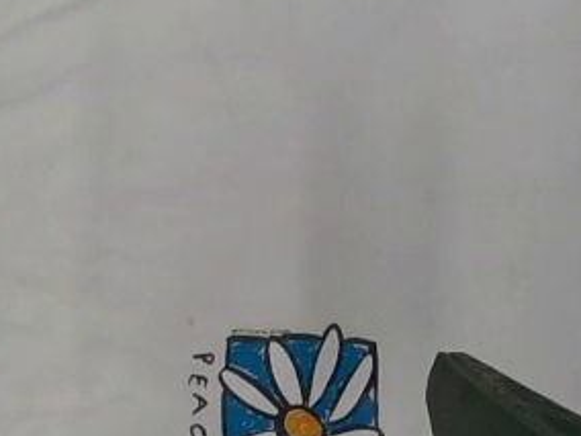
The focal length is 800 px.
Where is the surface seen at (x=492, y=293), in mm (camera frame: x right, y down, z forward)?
(79, 30, 325)

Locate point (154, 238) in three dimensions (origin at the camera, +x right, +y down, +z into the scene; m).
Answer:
(-0.064, 0.010, 0.371)

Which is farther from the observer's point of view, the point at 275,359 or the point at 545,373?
the point at 275,359

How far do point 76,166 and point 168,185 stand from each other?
0.170ft

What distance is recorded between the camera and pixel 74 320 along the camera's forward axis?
0.38 meters

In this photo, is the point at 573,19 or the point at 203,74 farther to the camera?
the point at 203,74

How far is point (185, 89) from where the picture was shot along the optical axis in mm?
378

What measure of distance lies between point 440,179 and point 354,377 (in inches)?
3.51

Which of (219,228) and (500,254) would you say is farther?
(219,228)

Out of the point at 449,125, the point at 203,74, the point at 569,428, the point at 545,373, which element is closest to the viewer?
the point at 569,428

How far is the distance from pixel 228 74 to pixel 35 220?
0.393ft

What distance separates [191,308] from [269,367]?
4.5cm

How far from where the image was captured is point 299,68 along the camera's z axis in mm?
364

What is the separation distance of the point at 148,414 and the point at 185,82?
155mm

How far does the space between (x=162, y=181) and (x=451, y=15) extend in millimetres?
145

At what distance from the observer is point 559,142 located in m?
0.33

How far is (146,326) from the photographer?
1.200 feet

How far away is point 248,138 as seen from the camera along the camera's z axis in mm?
365

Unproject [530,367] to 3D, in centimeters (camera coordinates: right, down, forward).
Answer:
(9.2, 5.8, 31.7)

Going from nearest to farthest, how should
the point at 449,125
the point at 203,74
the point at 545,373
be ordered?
the point at 545,373 → the point at 449,125 → the point at 203,74

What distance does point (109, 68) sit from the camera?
39.2cm

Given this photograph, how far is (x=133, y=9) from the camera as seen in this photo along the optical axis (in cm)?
39.3

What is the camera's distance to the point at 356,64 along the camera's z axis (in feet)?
1.17
